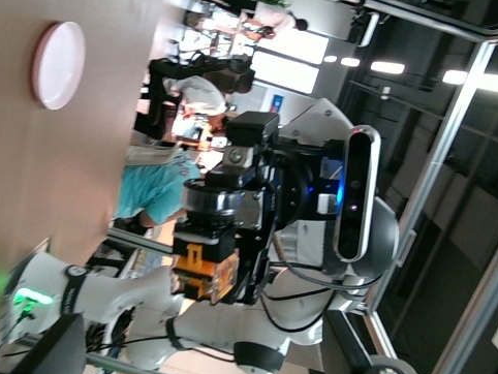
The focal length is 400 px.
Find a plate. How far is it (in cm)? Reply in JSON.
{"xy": [59, 59], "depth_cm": 78.9}
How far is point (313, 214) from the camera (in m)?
0.392
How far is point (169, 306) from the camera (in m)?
0.921
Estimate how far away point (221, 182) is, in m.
0.290
